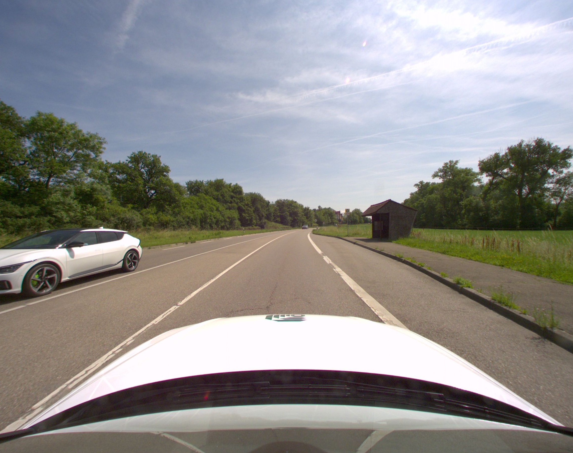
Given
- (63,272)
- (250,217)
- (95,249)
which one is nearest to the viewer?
(63,272)

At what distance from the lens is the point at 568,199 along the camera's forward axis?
81.5 metres

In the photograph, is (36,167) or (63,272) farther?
(36,167)

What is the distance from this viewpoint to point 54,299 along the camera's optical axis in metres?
5.19

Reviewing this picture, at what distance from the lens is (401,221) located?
1851 centimetres

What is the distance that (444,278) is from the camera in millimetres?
6114

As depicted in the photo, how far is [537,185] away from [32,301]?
370ft

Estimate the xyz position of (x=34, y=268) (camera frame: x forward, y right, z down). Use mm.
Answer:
(5531, -5850, 973)

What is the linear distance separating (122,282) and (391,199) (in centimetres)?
1762

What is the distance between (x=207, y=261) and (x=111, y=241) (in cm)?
356

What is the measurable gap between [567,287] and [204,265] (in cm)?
1003

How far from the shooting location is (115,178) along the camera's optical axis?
34262 mm

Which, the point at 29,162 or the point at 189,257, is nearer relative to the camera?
the point at 189,257

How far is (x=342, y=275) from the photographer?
7.34m

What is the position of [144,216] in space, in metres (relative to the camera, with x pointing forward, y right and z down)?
(28.70, -17.02, -1.24)

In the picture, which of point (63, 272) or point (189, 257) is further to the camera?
point (189, 257)

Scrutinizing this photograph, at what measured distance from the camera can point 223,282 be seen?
6617mm

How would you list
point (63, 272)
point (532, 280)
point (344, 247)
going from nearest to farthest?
point (532, 280)
point (63, 272)
point (344, 247)

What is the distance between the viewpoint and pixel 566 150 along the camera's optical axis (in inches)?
3093

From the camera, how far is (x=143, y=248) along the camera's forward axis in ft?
30.4

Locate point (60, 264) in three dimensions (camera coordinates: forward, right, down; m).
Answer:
(5.92, -5.62, 0.94)

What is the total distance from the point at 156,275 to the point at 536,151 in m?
115

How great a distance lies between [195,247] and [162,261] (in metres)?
7.10
